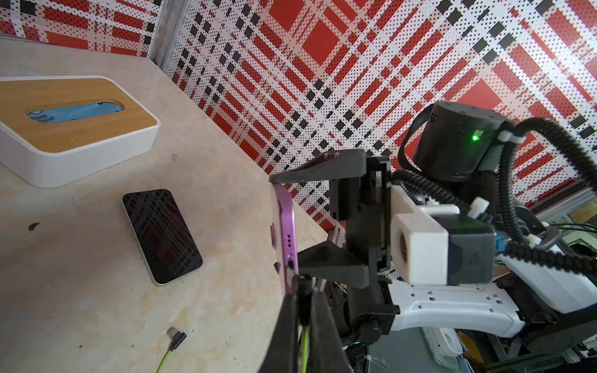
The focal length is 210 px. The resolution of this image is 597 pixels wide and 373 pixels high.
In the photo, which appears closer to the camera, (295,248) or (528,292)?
(295,248)

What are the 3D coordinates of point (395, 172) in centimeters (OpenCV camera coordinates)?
(8.6, -1.2, 18.7)

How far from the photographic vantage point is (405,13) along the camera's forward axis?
454 millimetres

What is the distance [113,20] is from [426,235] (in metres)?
0.76

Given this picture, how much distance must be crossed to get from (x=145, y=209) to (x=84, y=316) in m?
0.14

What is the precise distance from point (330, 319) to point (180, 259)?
32.1cm

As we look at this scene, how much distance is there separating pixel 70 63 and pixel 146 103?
13.4cm

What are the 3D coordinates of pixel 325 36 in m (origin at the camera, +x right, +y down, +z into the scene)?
(0.065, -0.345, 0.516)

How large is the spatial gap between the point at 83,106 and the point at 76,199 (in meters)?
0.13

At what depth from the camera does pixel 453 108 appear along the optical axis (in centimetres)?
19.9

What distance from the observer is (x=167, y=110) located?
52.4cm

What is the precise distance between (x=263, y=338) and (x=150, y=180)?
318mm

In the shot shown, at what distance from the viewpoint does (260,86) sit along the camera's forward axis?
24.05 inches

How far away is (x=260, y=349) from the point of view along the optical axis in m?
0.33

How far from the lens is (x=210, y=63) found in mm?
632

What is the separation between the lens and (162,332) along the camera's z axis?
0.883 ft

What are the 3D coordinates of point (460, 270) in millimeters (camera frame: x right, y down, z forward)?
(86, 42, 112)

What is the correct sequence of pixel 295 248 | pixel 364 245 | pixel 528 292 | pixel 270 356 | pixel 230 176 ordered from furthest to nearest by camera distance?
pixel 230 176
pixel 528 292
pixel 364 245
pixel 295 248
pixel 270 356

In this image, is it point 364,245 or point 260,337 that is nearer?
point 364,245

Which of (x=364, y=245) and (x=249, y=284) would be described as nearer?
(x=364, y=245)

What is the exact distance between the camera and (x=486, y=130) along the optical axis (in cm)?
18.3

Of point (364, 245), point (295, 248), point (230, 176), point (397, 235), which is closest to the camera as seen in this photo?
point (295, 248)

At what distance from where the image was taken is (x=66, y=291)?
0.786 ft
